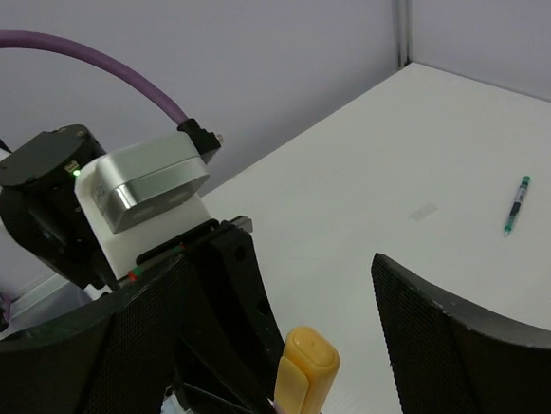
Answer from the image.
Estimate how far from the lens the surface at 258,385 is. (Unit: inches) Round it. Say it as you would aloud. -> seven inches
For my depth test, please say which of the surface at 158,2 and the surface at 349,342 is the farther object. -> the surface at 158,2
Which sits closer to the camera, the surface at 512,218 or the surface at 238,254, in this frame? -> the surface at 238,254
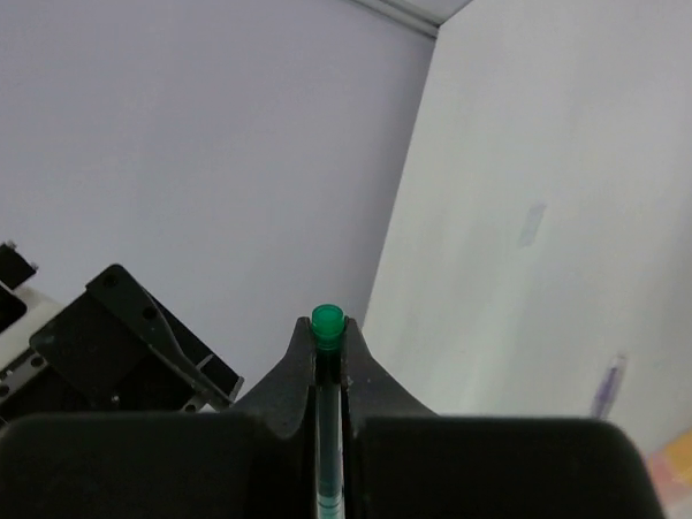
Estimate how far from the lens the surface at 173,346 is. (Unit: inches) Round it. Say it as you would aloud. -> nine inches
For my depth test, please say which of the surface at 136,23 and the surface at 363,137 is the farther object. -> the surface at 363,137
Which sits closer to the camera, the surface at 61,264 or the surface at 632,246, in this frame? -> the surface at 632,246
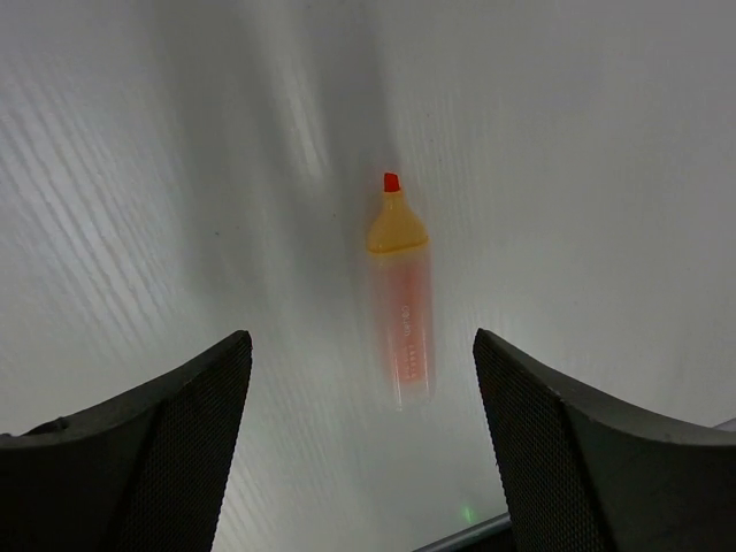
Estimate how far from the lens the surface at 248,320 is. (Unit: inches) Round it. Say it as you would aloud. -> seven inches
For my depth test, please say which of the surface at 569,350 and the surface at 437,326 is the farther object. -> the surface at 569,350
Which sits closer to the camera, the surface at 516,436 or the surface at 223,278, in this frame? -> the surface at 516,436
